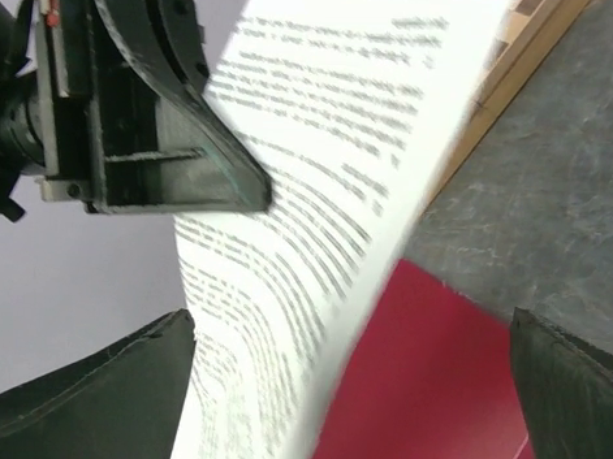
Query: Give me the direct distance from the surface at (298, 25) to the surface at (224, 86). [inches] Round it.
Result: 2 inches
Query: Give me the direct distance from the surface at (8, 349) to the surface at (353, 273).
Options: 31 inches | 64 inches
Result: 31 inches
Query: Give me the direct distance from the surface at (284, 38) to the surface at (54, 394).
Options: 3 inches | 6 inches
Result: 6 inches
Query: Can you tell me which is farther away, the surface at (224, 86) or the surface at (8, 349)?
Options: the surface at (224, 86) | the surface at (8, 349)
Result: the surface at (8, 349)
